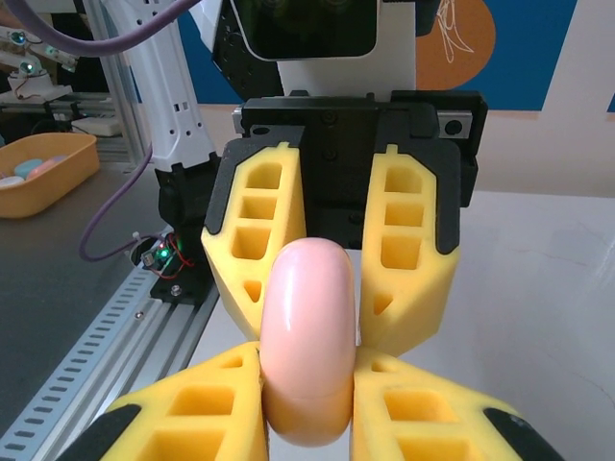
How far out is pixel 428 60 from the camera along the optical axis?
646 mm

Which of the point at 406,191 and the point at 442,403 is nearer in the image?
the point at 442,403

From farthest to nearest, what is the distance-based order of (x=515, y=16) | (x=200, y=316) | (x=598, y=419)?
(x=515, y=16)
(x=200, y=316)
(x=598, y=419)

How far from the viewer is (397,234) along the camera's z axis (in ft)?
0.337

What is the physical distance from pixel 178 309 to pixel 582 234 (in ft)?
1.981

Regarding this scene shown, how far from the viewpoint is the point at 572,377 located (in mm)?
371

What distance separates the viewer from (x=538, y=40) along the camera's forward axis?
0.610m

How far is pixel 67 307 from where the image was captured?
1.513ft

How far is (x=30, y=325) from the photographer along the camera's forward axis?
43.8 cm

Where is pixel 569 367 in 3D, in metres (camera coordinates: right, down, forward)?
(0.268, 0.139, 0.380)

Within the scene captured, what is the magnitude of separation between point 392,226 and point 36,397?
1.364 feet

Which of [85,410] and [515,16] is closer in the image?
[85,410]

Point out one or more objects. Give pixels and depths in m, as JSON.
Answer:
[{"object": "aluminium rail", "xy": [106, 327], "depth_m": 0.434}, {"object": "yellow tray", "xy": [43, 178], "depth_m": 0.628}]

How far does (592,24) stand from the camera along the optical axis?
0.590m

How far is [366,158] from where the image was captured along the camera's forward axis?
143 mm

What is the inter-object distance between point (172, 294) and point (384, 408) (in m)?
0.443

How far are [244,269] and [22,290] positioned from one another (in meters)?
0.525

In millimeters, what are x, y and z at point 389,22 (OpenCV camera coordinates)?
(28, -69, 125)
